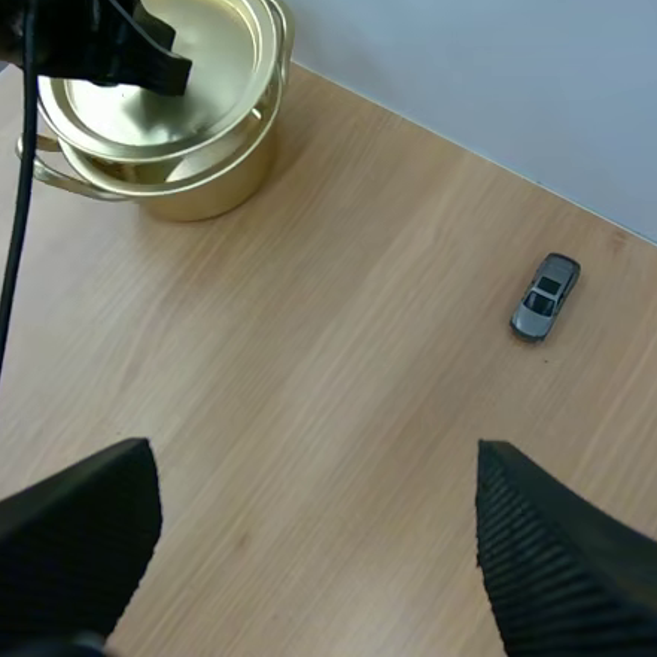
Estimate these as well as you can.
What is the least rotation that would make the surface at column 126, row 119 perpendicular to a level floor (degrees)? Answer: 79
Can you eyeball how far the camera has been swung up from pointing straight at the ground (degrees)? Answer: 23
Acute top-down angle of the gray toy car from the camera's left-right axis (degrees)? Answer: 56
